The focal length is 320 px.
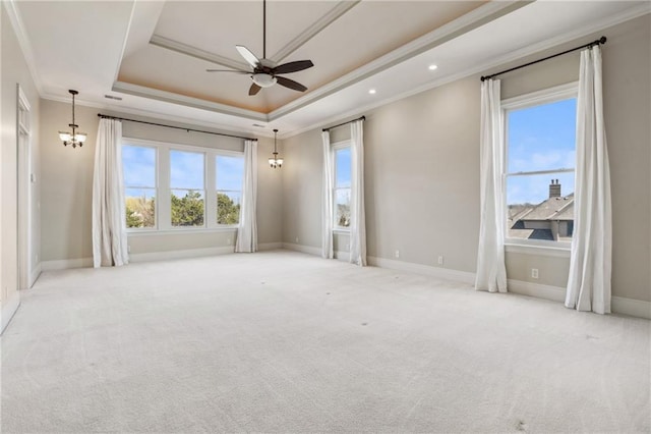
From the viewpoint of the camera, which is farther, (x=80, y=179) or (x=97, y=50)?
(x=80, y=179)

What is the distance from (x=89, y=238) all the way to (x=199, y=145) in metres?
3.09

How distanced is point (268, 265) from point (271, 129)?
3.90 m

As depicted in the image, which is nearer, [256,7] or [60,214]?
[256,7]

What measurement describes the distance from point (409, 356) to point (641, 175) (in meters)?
3.29

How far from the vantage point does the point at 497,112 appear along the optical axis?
4500 millimetres

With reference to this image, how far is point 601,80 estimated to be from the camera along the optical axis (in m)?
3.60

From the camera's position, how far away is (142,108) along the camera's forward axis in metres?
6.71

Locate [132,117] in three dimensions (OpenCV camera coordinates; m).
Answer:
(-4.17, -2.14, 6.85)

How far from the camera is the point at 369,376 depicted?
2248 mm

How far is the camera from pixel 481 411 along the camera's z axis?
1.87 meters

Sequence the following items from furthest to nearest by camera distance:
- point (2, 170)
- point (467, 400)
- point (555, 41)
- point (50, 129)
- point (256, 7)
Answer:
point (50, 129) → point (256, 7) → point (555, 41) → point (2, 170) → point (467, 400)

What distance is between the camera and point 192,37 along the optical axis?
536 cm

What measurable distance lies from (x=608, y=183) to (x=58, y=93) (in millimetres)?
8552

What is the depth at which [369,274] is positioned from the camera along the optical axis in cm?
562

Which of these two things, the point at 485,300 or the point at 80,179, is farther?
the point at 80,179

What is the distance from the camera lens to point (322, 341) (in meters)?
2.83

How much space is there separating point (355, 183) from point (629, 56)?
4.31 metres

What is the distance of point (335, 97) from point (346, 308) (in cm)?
413

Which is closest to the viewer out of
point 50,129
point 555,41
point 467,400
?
point 467,400

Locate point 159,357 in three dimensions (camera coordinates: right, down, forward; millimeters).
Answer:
(-1327, 1116, 2529)

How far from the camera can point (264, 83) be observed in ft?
12.5

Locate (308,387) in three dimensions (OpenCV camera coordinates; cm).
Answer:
(-11, 113, 211)
